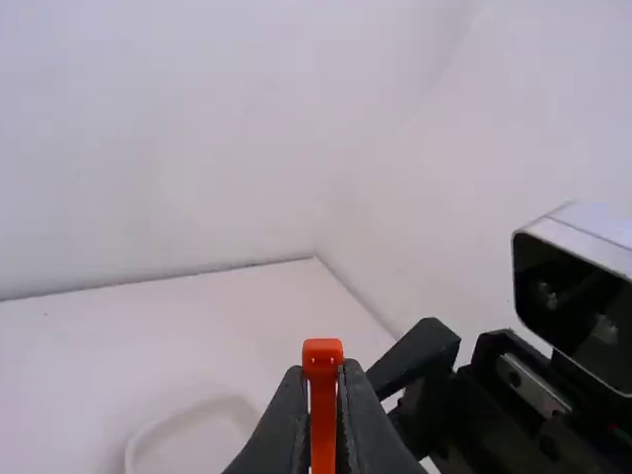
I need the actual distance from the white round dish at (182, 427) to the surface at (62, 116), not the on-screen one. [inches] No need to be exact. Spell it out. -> Sixteen inches.
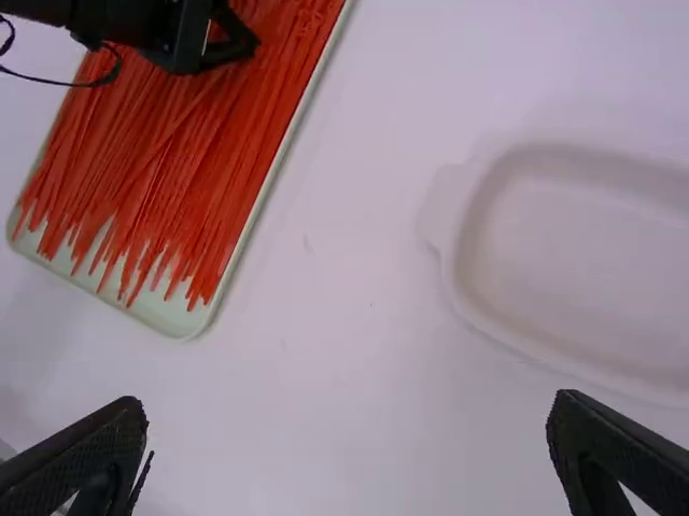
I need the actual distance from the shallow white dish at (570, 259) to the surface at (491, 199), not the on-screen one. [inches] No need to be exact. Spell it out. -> Three inches.
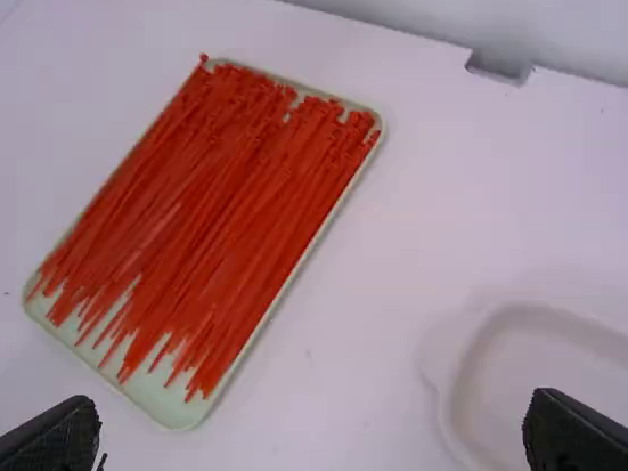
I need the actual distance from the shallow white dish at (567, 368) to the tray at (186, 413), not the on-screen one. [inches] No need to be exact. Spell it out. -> Thirteen inches.
